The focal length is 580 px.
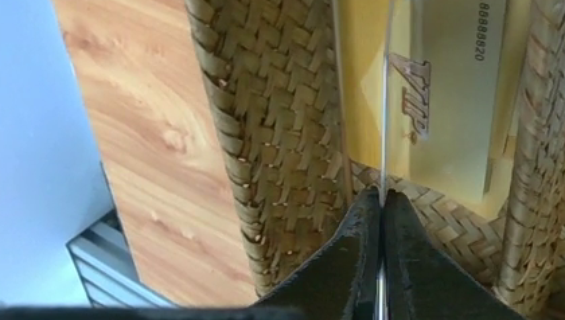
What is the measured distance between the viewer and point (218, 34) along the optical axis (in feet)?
0.481

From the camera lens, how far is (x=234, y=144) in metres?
0.163

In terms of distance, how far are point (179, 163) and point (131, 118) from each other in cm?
3.4

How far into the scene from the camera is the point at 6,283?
0.445 m

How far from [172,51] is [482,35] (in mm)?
147

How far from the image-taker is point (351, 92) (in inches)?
7.95

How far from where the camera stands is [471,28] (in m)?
0.158

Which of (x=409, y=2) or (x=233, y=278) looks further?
(x=233, y=278)

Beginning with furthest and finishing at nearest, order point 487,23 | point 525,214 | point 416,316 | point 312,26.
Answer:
point 312,26
point 487,23
point 525,214
point 416,316

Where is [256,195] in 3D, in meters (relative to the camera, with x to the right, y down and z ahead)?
(-0.007, 0.010, 0.178)

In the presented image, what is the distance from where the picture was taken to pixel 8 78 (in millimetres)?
369

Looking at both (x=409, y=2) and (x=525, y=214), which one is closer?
(x=525, y=214)

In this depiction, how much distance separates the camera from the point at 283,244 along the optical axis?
0.199 m

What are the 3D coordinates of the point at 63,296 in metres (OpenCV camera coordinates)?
(-0.171, 0.109, 0.509)

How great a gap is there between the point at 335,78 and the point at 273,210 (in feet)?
0.166

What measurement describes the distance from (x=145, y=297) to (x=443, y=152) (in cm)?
32.7

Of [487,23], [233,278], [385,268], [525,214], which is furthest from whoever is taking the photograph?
[233,278]

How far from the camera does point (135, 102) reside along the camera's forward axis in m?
0.305

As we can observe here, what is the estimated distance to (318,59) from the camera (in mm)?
192

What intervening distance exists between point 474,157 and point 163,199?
0.210 metres

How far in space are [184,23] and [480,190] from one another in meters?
0.136

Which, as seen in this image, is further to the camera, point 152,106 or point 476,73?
point 152,106

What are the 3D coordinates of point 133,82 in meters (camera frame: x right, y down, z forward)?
(-0.069, -0.038, 0.295)
